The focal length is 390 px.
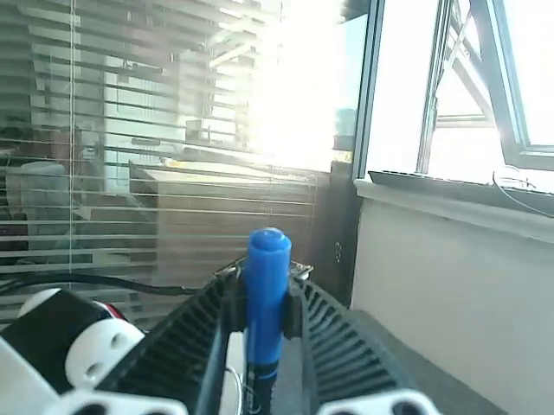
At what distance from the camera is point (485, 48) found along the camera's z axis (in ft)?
2.73

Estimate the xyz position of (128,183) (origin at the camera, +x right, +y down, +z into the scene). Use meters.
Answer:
(-0.254, -0.039, 0.625)

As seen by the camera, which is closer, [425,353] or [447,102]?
[425,353]

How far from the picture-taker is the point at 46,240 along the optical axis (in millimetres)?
590

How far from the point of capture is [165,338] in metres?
0.09

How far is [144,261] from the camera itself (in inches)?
25.78

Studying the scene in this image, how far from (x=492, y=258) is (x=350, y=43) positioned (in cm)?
47.5

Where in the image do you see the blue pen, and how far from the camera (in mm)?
[266, 251], 111 mm

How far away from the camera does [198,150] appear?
0.66 m

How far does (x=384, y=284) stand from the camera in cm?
75.4

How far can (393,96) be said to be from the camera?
2.644 ft

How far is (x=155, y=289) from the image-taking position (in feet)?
2.19

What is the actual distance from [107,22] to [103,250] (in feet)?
1.14

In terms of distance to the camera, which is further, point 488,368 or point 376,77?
point 376,77

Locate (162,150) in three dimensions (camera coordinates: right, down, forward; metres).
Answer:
(-0.205, -0.093, 0.638)

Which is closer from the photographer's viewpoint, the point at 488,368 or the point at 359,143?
the point at 488,368

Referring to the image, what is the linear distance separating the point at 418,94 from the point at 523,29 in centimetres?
23.5

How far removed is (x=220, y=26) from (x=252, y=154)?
0.22m
